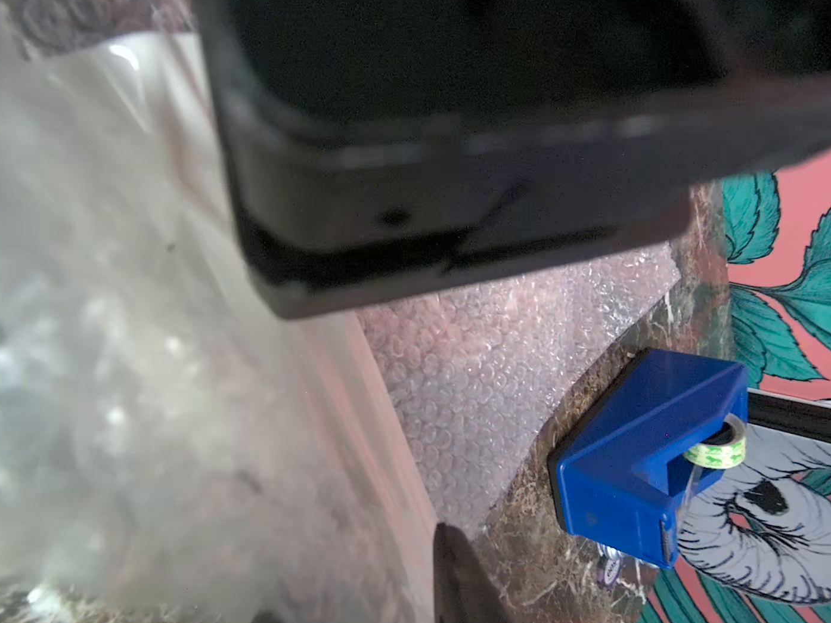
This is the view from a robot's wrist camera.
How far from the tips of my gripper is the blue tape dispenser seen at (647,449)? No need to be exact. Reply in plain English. Straight-line range from the fingertips to the blue tape dispenser seen at (647,449): 23 cm.
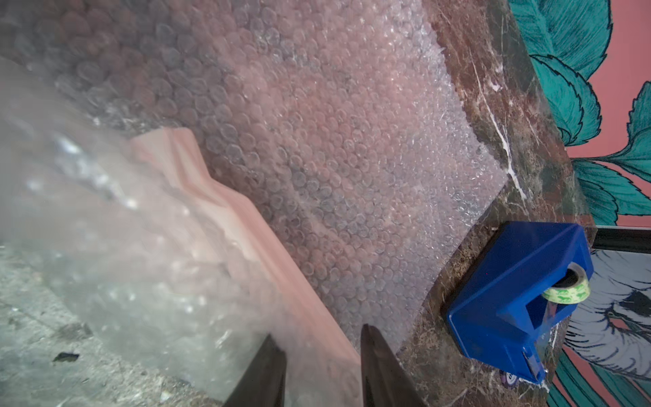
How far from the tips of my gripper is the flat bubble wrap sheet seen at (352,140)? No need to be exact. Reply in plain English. Straight-line range from the fingertips to the flat bubble wrap sheet seen at (352,140): 13 cm.
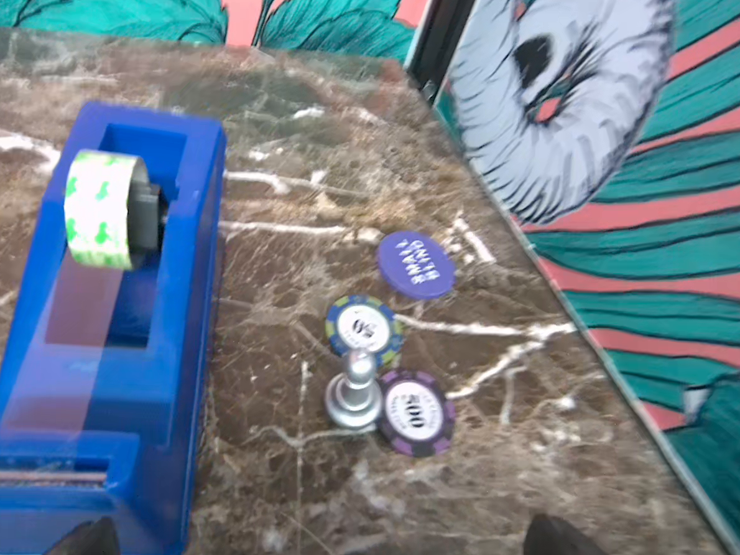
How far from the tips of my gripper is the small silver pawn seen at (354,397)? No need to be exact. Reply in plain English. Straight-line range from the fingertips to the small silver pawn seen at (354,397): 8 cm.
